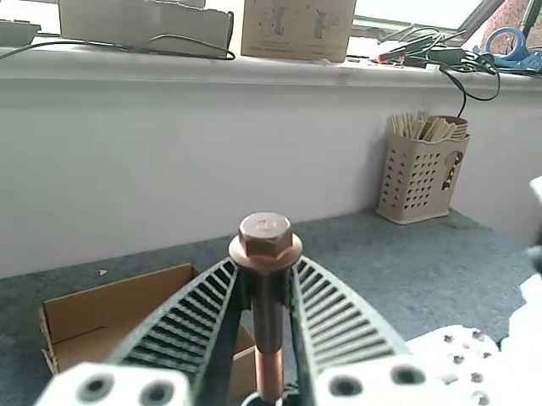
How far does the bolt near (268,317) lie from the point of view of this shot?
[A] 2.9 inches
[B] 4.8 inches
B
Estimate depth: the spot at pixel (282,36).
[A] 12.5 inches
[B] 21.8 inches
B
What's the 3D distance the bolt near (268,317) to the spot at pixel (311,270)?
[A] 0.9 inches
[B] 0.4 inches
A
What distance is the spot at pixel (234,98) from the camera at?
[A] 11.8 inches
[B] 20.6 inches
B
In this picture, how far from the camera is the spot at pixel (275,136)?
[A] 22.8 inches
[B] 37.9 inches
A
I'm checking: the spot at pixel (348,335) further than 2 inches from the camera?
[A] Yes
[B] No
A
